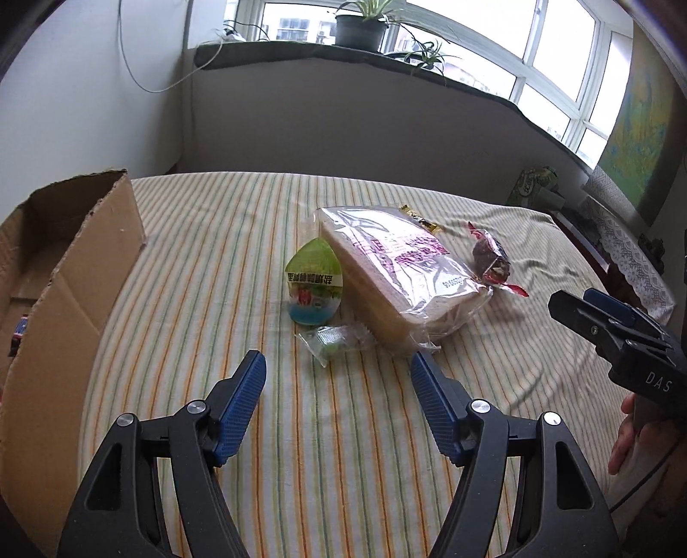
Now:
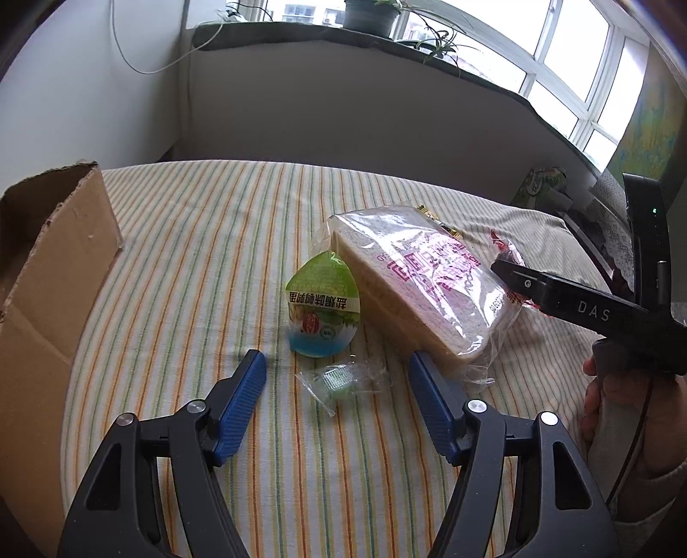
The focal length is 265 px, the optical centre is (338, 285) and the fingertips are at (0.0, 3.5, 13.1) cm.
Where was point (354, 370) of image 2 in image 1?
[343, 331]
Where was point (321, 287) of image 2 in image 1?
[311, 267]
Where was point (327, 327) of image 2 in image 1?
[318, 299]
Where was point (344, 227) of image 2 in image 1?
[328, 218]
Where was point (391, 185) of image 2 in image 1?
[379, 190]
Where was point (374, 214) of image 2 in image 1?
[357, 210]
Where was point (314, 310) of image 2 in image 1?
[307, 286]
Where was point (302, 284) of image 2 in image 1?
[297, 265]
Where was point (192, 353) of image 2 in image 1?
[209, 322]
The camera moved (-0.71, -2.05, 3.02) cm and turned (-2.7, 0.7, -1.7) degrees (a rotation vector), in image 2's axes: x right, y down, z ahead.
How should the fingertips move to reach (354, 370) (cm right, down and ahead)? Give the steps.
In image 1: (343, 331)
Lens distortion: small
Corrected for the turn = (343, 331) rotated by (2.7, -0.7, 1.7) degrees = (339, 318)
Disparity in y = 318 - 370 = -52 px
Pixels from centre = 318 - 285 = 33 px
Depth = (focal length * move down - pixels from centre * move ahead) / disparity = (265 * (-2.05) - 33 * 3.02) / (-52) = (-543.25 - 99.66) / (-52) = -642.91 / (-52) = 12.4 cm
Right of the camera = (x - centre x) * depth / focal length = (354 - 338) * 12.4 / 265 = 0.7 cm
Down from the camera = (y - centre y) * depth / focal length = (370 - 285) * 12.4 / 265 = 4.0 cm
Offset = (right, down, depth) - fingertips = (0.7, 4.0, 12.4) - (0.0, 3.5, 13.1) = (0.7, 0.5, -0.7) cm
Between the fingers? yes
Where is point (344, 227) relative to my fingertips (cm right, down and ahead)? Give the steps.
In image 1: (328, 218)
Lens distortion: small
Corrected for the turn = (328, 218) rotated by (2.7, -0.7, 1.7) degrees = (327, 204)
Disparity in y = 204 - 227 = -23 px
Pixels from centre = 204 - 285 = -81 px
Depth = (focal length * move down - pixels from centre * move ahead) / disparity = (265 * (-2.05) - (-81) * 3.02) / (-23) = (-543.25 - (-244.62)) / (-23) = -298.63 / (-23) = 13.0 cm
Right of the camera = (x - centre x) * depth / focal length = (344 - 338) * 13.0 / 265 = 0.3 cm
Down from the camera = (y - centre y) * depth / focal length = (227 - 285) * 13.0 / 265 = -2.8 cm
Offset = (right, down, depth) - fingertips = (0.3, -2.8, 13.0) - (0.0, 3.5, 13.1) = (0.3, -6.3, -0.1) cm
Between the fingers? no
